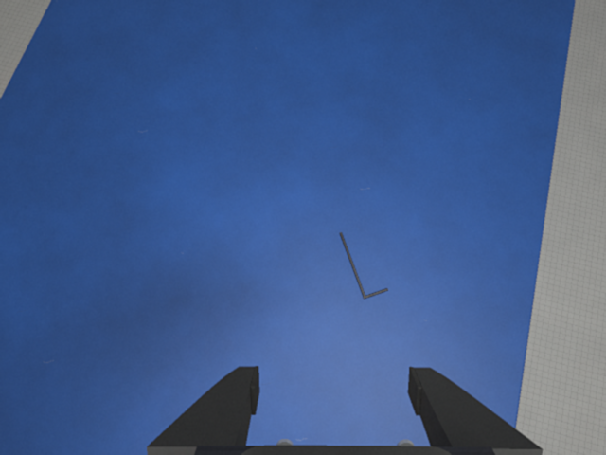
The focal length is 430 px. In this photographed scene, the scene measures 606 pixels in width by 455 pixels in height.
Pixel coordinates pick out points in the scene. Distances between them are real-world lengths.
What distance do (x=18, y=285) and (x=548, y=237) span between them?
1.118 metres

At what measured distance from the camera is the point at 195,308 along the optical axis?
0.431m

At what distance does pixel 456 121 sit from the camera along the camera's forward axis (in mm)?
483

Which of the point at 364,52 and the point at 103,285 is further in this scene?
the point at 364,52

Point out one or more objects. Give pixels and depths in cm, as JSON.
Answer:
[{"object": "hex key", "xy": [356, 274], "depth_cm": 43.6}]

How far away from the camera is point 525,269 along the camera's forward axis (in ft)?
1.440

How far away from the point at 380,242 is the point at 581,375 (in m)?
0.856

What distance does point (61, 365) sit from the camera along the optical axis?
1.371 feet

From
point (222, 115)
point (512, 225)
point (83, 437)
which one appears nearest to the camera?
point (83, 437)

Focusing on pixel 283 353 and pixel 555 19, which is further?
pixel 555 19

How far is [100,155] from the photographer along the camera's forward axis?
47.5 centimetres

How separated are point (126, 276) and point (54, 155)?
0.165 m

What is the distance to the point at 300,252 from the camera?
44.5cm

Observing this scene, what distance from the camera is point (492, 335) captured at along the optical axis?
422 millimetres

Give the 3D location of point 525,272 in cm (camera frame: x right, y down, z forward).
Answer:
(22.9, 4.6, 43.8)

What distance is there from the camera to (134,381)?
414mm

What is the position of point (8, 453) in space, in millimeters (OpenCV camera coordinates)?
(-275, 211, 398)

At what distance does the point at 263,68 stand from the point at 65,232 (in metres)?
0.286
